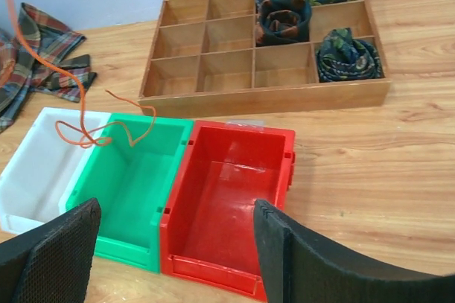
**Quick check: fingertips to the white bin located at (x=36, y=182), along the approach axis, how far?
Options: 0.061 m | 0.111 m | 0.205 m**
0.205 m

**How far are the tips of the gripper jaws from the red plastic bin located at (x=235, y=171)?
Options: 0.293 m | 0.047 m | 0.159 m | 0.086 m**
0.293 m

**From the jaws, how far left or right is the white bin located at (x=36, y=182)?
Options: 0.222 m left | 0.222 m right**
0.222 m left

